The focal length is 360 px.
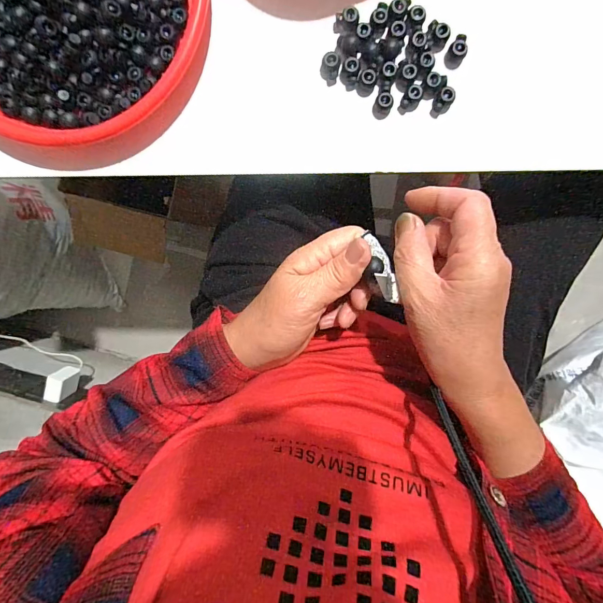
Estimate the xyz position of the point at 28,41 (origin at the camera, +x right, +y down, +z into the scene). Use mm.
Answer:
(-219, -209, 287)

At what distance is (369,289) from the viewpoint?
0.26 metres

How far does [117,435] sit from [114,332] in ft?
2.21

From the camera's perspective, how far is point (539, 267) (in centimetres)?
38.5

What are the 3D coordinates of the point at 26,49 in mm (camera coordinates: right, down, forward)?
(-223, -204, 291)

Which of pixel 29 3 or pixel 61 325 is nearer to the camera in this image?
pixel 29 3

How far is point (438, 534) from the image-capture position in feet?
0.66

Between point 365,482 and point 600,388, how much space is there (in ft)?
1.41

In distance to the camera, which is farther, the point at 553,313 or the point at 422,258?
the point at 553,313

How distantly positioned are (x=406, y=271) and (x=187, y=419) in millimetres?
205

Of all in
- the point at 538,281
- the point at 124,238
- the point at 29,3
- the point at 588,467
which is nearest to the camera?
the point at 29,3

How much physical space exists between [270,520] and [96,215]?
0.76m

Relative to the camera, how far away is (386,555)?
18.8cm

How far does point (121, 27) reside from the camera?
11.34 inches

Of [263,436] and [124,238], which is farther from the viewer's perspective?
[124,238]

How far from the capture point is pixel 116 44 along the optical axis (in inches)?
11.48

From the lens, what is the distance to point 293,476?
8.40 inches

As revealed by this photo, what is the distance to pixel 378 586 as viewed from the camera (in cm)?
17.1

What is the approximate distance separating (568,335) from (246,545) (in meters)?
0.92

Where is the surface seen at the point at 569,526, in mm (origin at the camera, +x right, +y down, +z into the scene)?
(193, 162, 260)

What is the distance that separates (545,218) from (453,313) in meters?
0.25

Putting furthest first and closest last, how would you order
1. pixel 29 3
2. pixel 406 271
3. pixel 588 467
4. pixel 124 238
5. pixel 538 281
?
pixel 124 238 > pixel 588 467 > pixel 538 281 > pixel 29 3 > pixel 406 271

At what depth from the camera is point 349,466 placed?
0.23 m
